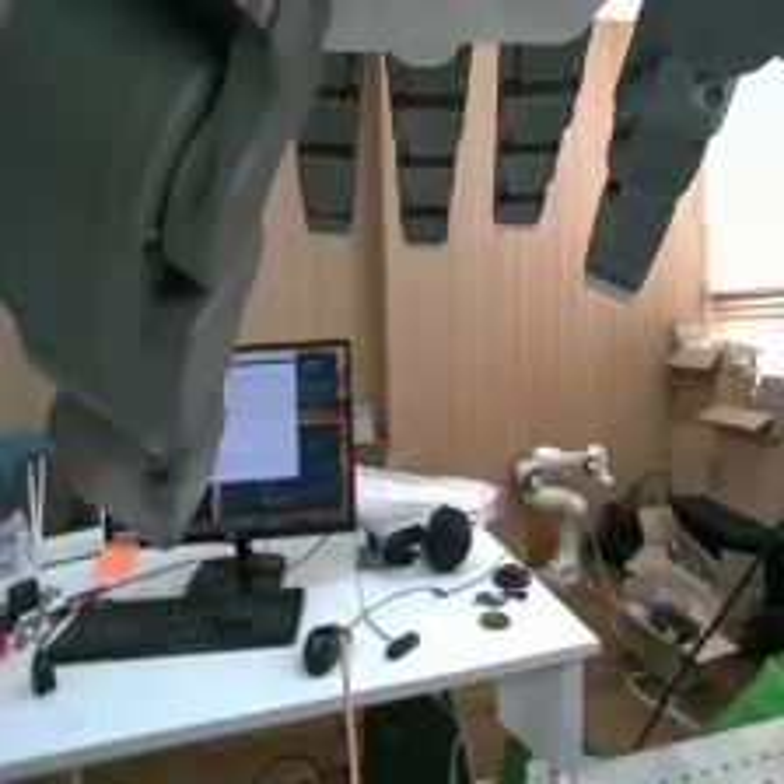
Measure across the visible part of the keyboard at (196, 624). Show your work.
Actual span ≈ 43.3 cm
Edge pixels: (60, 635), (297, 617)
Span in the image = √((297 - 60)² + (635 - 617)²) = 238 px
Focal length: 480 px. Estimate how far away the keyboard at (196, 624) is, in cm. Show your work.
Distance = focal length × actual span / span in the image = 480 × 43.3 / 238 = 87.3 cm
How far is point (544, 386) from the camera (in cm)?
283.0
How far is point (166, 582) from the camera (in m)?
1.065
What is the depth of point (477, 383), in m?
2.720
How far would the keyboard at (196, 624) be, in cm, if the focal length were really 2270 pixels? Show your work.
Distance = focal length × actual span / span in the image = 2270 × 43.3 / 238 = 413.0 cm
